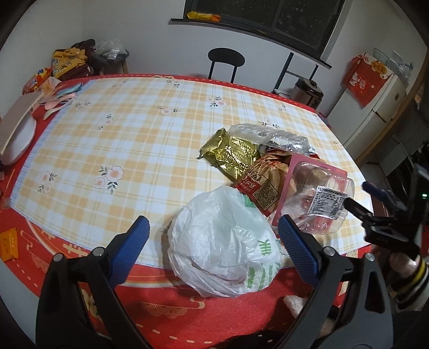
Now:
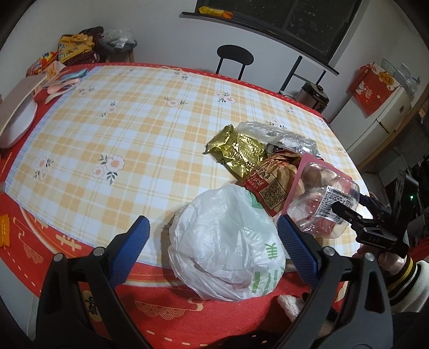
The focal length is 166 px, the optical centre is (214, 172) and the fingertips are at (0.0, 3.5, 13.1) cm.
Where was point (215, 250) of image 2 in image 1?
[210, 249]
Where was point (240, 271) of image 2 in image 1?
[235, 267]
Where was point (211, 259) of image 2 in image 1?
[206, 257]
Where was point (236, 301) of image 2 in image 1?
[233, 296]
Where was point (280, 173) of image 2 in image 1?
[272, 174]
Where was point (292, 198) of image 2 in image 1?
[285, 198]
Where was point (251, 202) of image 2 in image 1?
[244, 202]
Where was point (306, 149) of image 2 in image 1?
[297, 146]
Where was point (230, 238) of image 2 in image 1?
[223, 237]
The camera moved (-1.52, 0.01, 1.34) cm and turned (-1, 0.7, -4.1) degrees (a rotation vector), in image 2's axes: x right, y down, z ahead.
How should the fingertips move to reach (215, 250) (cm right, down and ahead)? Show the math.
In image 1: (210, 249)
Lens distortion: too large to triangulate
Depth: about 17.7 cm
Right of the camera: about 0.1 cm
Down from the camera: about 9.1 cm
From the fingertips = (right, down, depth) - fingertips = (0.1, 9.1, 17.7) - (0.0, 3.5, 13.1) = (0.1, 5.6, 4.6) cm
Between the fingers? no
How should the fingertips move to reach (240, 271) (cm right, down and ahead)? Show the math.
In image 1: (235, 267)
Lens distortion: too large to triangulate
Depth: about 16.2 cm
Right of the camera: about 3.0 cm
Down from the camera: about 11.3 cm
From the fingertips = (right, down, depth) - fingertips = (3.0, 11.3, 16.2) - (0.0, 3.5, 13.1) = (3.0, 7.8, 3.1) cm
Between the fingers? no
